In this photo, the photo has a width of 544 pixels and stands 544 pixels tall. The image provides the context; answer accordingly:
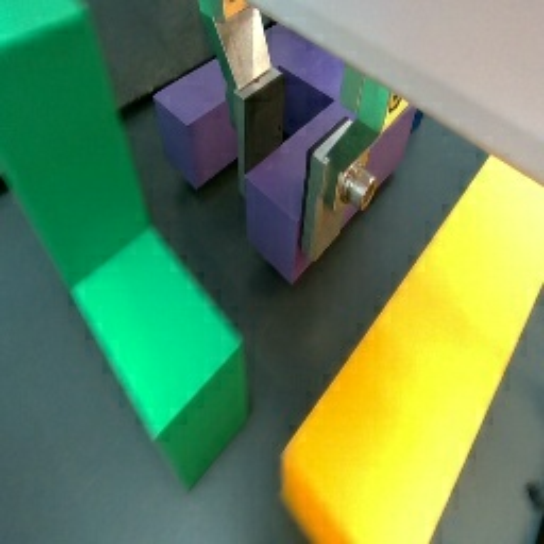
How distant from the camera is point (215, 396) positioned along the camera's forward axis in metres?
0.101

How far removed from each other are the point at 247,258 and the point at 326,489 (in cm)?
10.3

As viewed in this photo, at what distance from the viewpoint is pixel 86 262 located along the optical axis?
0.107 metres

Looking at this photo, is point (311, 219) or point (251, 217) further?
point (251, 217)

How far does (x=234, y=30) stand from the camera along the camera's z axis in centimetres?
13.2

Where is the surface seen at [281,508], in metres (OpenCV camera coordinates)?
(0.006, 0.063, 0.118)

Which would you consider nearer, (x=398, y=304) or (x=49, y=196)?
(x=49, y=196)

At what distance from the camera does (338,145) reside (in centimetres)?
12.1

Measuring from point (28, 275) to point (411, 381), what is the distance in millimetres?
180

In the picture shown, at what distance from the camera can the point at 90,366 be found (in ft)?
0.472

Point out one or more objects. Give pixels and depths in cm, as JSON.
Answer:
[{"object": "green block", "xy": [113, 258], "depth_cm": 11.4}]

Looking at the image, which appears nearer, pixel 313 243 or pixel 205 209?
pixel 313 243

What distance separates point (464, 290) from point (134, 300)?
0.113 metres

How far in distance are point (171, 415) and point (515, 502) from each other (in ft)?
0.407

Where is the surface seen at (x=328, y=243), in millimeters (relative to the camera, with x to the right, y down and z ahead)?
(28, -11, 151)

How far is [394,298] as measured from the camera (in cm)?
11.6

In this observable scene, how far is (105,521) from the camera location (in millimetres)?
116

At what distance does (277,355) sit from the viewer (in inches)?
5.77
